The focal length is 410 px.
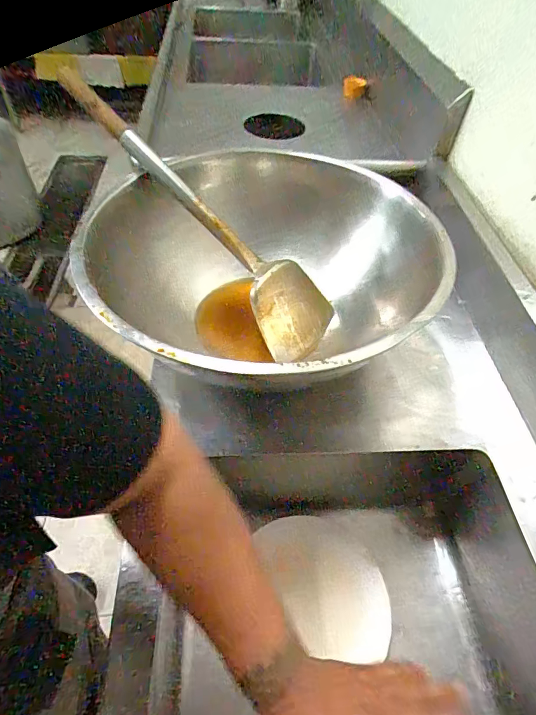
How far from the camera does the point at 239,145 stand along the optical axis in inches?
28.20

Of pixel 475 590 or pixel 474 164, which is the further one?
pixel 474 164

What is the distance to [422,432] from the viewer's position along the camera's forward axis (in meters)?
0.620

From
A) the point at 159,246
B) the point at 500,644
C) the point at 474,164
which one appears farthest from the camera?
the point at 474,164

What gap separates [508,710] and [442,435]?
37.8 cm

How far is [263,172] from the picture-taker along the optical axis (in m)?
0.819

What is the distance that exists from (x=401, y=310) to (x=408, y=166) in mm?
461

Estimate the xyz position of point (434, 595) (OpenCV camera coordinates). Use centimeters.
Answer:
(27.0, 38.7, 66.9)

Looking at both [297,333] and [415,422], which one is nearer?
[415,422]

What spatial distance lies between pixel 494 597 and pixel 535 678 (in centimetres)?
10.3

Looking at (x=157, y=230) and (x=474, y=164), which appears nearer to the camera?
(x=157, y=230)

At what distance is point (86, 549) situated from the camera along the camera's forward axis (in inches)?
42.66

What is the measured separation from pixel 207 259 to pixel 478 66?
0.605 meters

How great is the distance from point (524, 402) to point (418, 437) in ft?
0.760

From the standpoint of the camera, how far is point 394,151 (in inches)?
36.07

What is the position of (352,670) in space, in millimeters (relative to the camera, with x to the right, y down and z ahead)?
(77, 286, 377)

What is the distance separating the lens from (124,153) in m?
0.669

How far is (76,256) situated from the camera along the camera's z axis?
0.508 meters

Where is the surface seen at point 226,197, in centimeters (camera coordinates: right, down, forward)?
(-8.4, -32.4, 83.1)

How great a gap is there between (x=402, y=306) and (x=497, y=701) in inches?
22.83

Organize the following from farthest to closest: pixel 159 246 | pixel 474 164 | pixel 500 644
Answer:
pixel 474 164
pixel 159 246
pixel 500 644

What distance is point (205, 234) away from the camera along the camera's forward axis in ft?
2.339

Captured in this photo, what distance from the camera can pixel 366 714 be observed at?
340 millimetres
